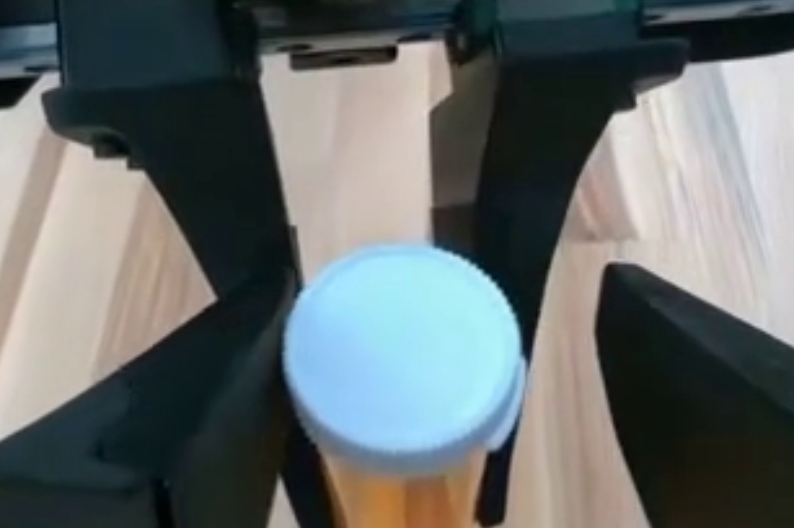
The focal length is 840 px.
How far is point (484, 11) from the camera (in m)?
0.122
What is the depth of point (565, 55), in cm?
11.6
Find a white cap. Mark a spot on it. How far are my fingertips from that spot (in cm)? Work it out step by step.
Where the fingertips would meet: at (453, 303), depth: about 10.9 cm
White cap: at (402, 332), depth: about 9.3 cm
Forward = object depth - fingertip depth = 9.3 - 10.9 = -1.6 cm
Right of the fingertips: about -0.7 cm
Down from the fingertips: about 0.1 cm
Total distance = sqrt(forward^2 + right^2 + down^2) = sqrt((-1.6)^2 + (-0.7)^2 + 0.1^2) = 1.7 cm
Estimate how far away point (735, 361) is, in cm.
7.6
